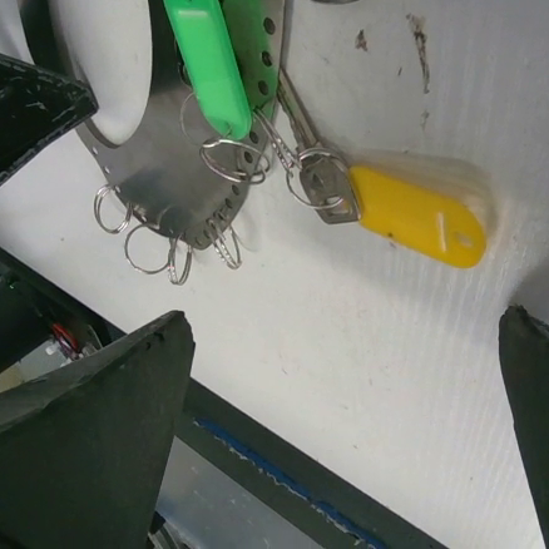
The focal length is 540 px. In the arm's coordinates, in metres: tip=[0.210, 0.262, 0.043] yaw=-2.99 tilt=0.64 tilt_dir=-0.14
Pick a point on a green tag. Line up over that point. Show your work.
Green tag: at (191, 3)
Going straight down, the gripper lands at: (398, 262)
Offset right in the picture ≈ -0.059 m
Offset up in the picture ≈ 0.070 m
Picture right, in the arm's axes = (cos(yaw), sin(yaw)) = (cos(-2.99), sin(-2.99)) = (-0.989, -0.151)
Picture up, in the arm's axes = (-sin(yaw), cos(yaw)) = (0.151, -0.989)
Move = offset right × picture right + offset up × picture up = -0.059 × (-0.989, -0.151) + 0.070 × (0.151, -0.989) = (0.069, -0.060) m
Target = tip + move = (0.210, 0.262) + (0.069, -0.060) = (0.279, 0.202) m
Distance to move = √(0.069² + (-0.060)²) = 0.091 m
Lined up before the move (within 0.02 m)? 0.091 ≥ 0.02, so no
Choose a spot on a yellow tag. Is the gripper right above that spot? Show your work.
Yellow tag: at (409, 213)
Going straight down, the gripper lands at: (398, 262)
Offset right in the picture ≈ 0.005 m
Offset up in the picture ≈ 0.024 m
Picture right, in the arm's axes = (cos(yaw), sin(yaw)) = (cos(-2.99), sin(-2.99)) = (-0.989, -0.151)
Picture up, in the arm's axes = (-sin(yaw), cos(yaw)) = (0.151, -0.989)
Move = offset right × picture right + offset up × picture up = 0.005 × (-0.989, -0.151) + 0.024 × (0.151, -0.989) = (-0.001, -0.024) m
Target = tip + move = (0.210, 0.262) + (-0.001, -0.024) = (0.209, 0.238) m
Distance to move = √((-0.001)² + (-0.024)²) = 0.024 m
Lined up (within 0.02 m)? 0.024 ≥ 0.02, so no
